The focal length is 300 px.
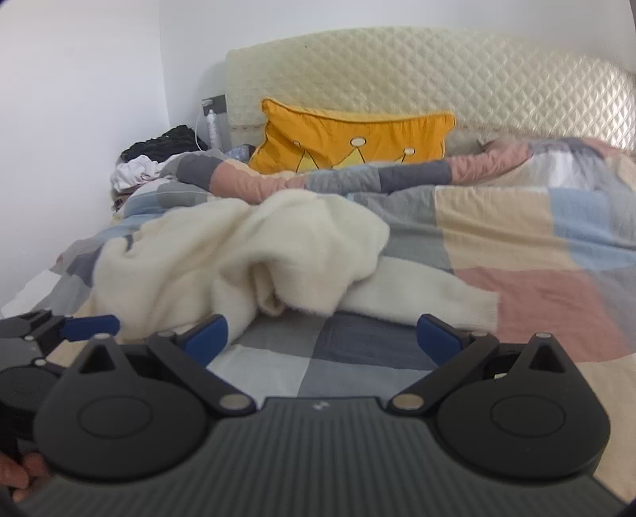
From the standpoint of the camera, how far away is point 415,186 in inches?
21.93

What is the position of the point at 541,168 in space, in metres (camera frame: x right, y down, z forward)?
(0.528, -0.187, 0.552)

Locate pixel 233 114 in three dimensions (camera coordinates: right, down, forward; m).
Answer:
(-0.384, -0.562, 1.131)

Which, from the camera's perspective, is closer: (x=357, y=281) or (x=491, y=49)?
(x=357, y=281)

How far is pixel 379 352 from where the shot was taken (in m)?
0.28

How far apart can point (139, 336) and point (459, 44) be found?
1.14 metres

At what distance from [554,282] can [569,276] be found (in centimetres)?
4.0

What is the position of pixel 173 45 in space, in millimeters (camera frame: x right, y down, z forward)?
(-793, -1067, 1142)

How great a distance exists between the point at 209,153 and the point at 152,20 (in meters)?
1.21

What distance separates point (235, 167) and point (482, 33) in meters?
0.94

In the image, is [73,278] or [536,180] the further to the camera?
[536,180]

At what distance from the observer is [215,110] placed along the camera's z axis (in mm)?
1231

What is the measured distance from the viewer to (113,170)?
3.525ft

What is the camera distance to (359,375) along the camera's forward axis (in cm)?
25.5

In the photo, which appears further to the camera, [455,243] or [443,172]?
[443,172]

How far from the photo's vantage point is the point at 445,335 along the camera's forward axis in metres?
0.10

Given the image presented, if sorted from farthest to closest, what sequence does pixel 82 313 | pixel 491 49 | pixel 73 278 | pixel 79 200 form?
pixel 79 200
pixel 491 49
pixel 73 278
pixel 82 313

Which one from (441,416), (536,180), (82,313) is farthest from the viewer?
(536,180)

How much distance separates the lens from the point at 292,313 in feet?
1.14

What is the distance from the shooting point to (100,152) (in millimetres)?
992

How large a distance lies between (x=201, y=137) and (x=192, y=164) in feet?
2.41

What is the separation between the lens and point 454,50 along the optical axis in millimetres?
768

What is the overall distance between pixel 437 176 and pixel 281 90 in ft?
2.46
